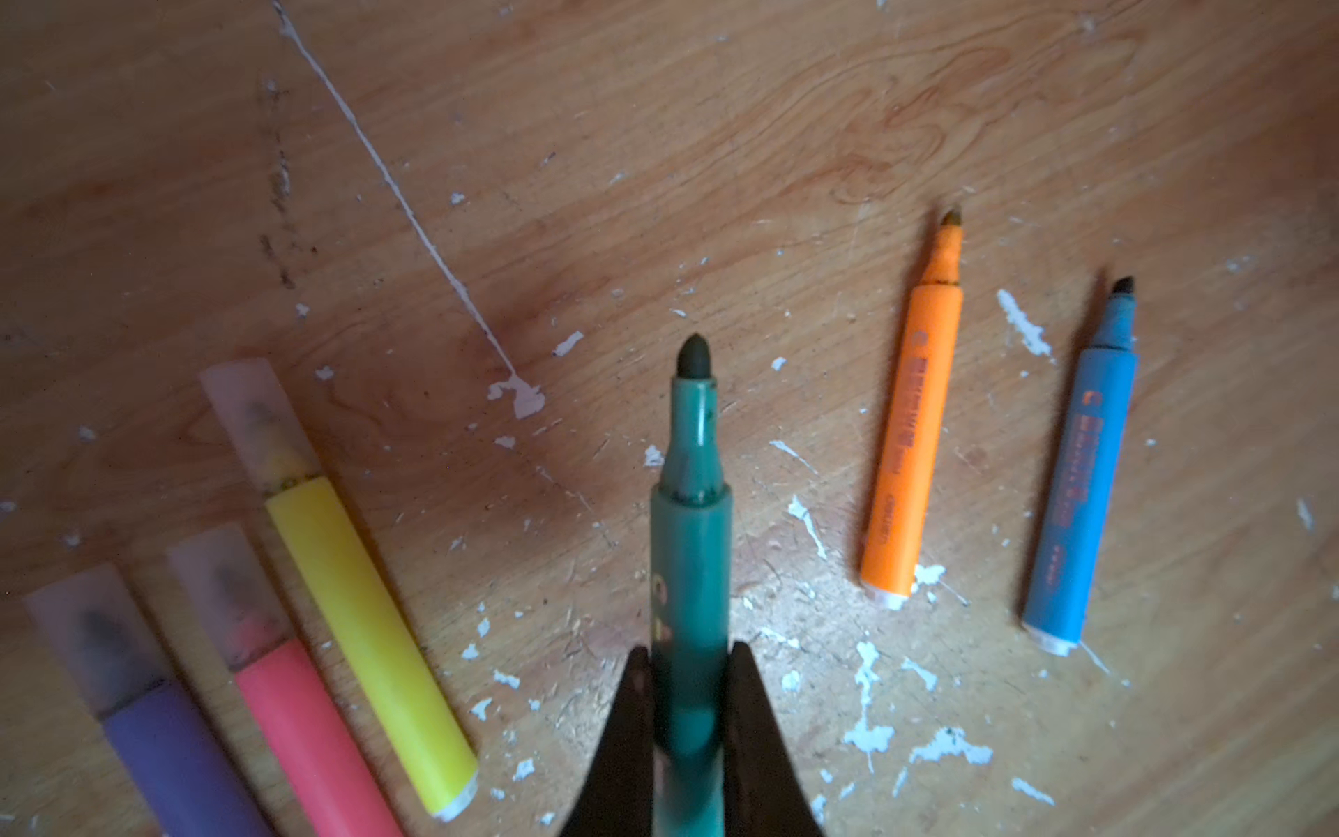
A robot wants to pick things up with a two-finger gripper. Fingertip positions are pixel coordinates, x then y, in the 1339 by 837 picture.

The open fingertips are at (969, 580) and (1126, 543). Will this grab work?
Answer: Yes

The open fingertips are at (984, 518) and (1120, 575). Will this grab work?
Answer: Yes

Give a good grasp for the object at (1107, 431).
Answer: [[1006, 403], [1142, 478]]

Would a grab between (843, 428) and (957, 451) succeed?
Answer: Yes

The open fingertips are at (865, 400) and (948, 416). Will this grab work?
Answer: Yes

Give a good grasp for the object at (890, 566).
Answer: [[857, 393], [955, 414]]

